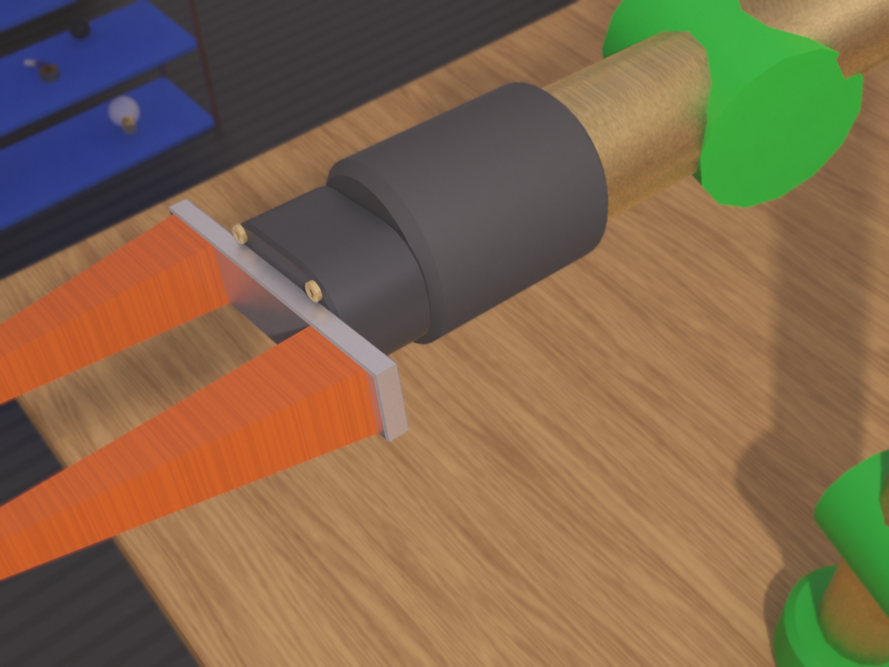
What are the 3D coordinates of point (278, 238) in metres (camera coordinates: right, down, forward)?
(-0.038, -0.022, 0.257)

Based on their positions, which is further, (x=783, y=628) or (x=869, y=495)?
(x=783, y=628)

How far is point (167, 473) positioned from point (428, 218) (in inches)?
3.26

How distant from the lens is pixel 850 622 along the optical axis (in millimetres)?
491

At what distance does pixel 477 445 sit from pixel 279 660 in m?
0.165

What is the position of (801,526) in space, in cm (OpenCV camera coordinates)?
(19.3, 10.4, 59.7)

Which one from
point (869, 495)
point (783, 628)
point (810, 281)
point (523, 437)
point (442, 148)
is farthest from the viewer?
point (810, 281)

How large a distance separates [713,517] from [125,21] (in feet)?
5.932

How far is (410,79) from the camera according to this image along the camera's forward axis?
226.9 centimetres

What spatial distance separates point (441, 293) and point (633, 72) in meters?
0.087

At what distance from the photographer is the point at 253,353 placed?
0.688 meters

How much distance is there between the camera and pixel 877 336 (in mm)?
686

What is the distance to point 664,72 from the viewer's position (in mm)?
297

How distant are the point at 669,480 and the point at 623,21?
1.135ft

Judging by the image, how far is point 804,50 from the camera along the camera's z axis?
29.3 cm

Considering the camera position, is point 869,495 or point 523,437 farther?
point 523,437

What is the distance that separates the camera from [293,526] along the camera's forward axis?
604 millimetres

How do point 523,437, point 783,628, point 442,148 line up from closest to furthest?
point 442,148
point 783,628
point 523,437

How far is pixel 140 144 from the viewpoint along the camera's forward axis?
2.132 meters

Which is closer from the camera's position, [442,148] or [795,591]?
[442,148]

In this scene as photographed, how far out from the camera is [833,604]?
50.0 cm

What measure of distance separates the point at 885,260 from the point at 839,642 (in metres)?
0.314

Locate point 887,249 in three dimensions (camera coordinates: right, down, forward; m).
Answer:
(0.295, -0.056, 0.737)
